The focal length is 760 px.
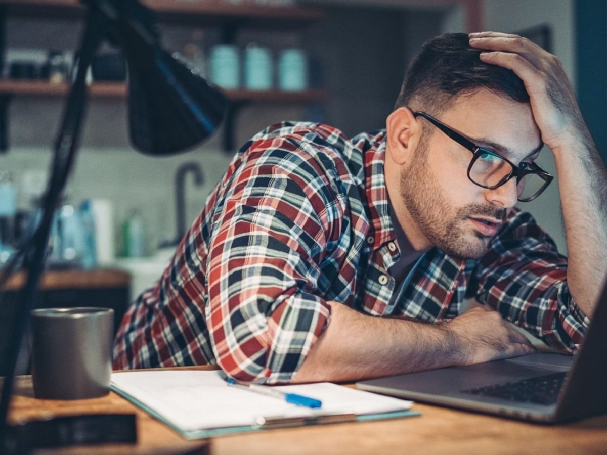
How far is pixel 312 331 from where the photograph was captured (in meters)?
1.03

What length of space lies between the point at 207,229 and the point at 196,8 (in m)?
2.43

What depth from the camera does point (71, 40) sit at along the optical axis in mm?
3693

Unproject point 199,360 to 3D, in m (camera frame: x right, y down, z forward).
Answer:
(-0.20, 0.25, 1.44)

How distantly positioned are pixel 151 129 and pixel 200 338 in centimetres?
67

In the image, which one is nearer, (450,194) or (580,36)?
(450,194)

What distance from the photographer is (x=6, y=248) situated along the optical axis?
3332 mm

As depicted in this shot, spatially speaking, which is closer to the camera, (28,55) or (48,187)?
(48,187)

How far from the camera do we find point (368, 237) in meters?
1.43

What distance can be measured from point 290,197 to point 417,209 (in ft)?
1.14

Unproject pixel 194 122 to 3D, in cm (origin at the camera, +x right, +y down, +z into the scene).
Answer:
(-12, -12, 86)

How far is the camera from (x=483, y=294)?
1.62 m

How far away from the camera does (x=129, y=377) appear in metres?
1.05

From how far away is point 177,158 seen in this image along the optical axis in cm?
381

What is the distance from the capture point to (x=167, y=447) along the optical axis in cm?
72

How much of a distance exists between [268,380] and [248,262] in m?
0.17

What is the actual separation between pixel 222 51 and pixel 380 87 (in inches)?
94.1

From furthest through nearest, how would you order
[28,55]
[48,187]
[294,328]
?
1. [28,55]
2. [294,328]
3. [48,187]

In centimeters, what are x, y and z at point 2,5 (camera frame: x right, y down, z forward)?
(-134, -99, 337)

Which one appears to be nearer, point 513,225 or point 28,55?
point 513,225

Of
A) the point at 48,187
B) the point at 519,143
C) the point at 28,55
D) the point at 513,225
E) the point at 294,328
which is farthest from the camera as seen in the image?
the point at 28,55

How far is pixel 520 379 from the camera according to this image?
102 centimetres

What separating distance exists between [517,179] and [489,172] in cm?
5
